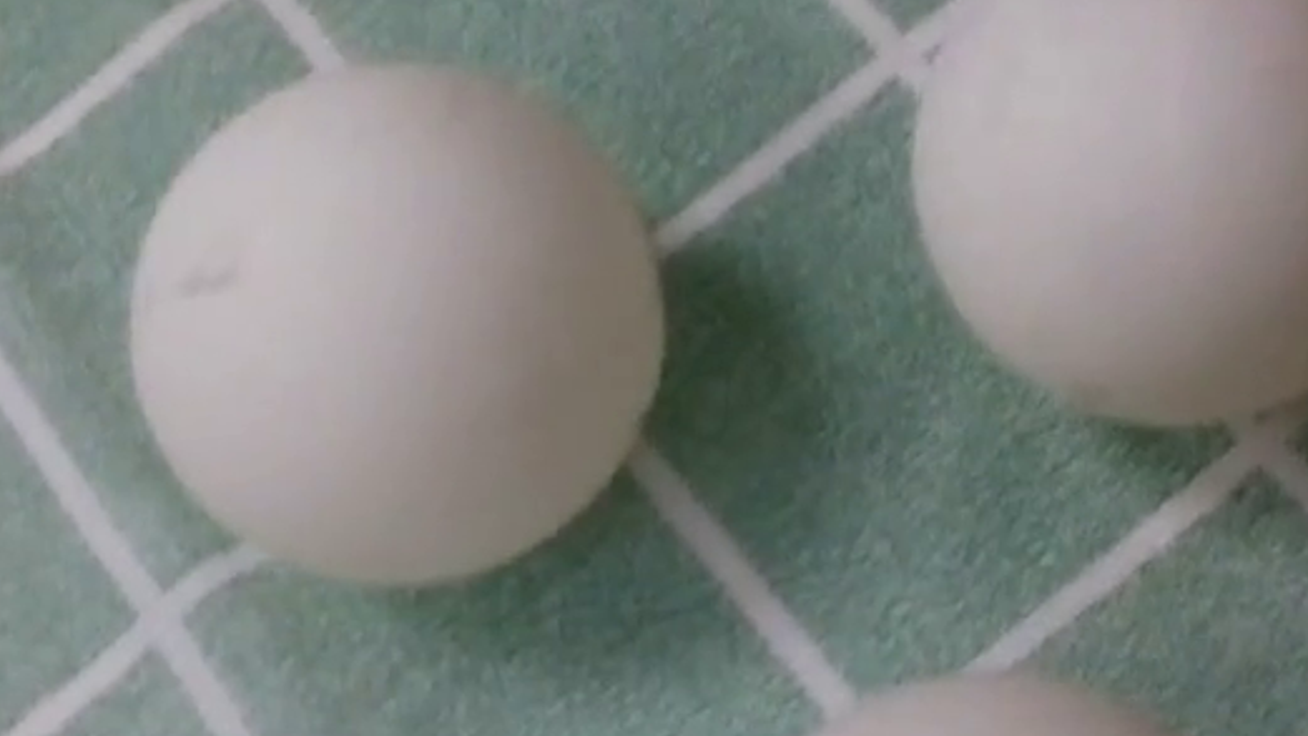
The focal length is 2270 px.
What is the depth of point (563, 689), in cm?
18.3
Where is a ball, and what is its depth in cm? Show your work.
Pixel: (402, 285)
Endpoints: (131, 305), (662, 346)
Apparent span = √((662 − 131)² + (346 − 305)²) = 533 px
Real span ≈ 3.8 cm
Distance = focal length × real span ÷ apparent span = 2270 × 3.8 ÷ 533 = 16.2 cm
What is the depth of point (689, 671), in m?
0.182
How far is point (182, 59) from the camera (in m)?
0.208
